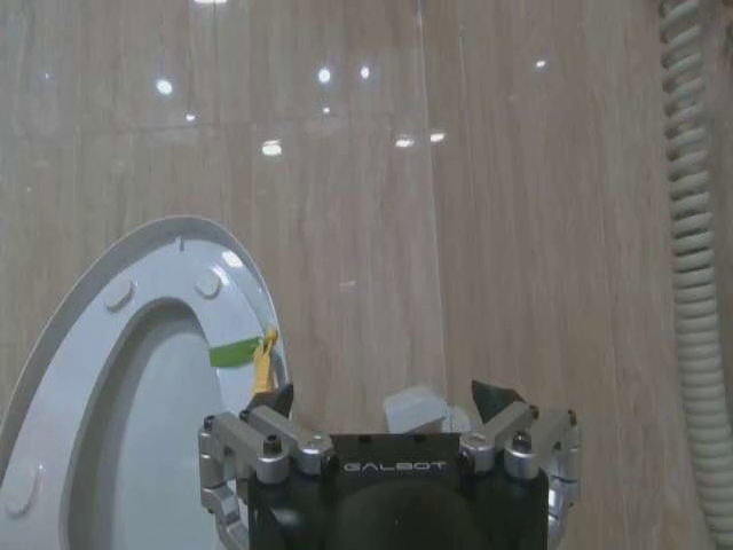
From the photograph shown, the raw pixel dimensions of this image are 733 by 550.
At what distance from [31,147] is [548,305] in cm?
107.3

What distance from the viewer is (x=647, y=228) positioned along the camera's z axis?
0.318 m

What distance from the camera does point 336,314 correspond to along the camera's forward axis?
0.837 m

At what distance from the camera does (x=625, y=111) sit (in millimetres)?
336

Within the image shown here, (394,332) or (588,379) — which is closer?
(588,379)

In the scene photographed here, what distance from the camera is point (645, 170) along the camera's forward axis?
31.5 centimetres

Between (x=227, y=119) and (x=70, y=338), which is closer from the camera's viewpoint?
(x=70, y=338)

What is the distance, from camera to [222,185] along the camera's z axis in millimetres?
852

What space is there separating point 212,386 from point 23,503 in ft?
0.750

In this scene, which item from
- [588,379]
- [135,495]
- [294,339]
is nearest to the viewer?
[588,379]

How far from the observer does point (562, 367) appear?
0.458 meters

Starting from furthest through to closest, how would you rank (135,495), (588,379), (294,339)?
(294,339) > (135,495) > (588,379)

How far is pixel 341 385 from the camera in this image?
32.23 inches

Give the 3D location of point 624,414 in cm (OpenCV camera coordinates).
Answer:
(25.3, 9.9, 35.6)

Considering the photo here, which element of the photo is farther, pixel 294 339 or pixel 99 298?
pixel 294 339

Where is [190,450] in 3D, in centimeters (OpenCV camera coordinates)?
(-25.5, 18.7, 53.6)

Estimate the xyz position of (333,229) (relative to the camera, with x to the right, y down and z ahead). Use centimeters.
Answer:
(-7.6, -8.7, 85.8)

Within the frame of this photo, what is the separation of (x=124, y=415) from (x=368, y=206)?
561mm

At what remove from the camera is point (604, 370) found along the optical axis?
38.5 centimetres

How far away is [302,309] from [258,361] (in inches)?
14.23

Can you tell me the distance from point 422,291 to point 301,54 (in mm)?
514

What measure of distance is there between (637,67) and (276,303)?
2.292ft

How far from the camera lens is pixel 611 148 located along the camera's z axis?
0.358 meters
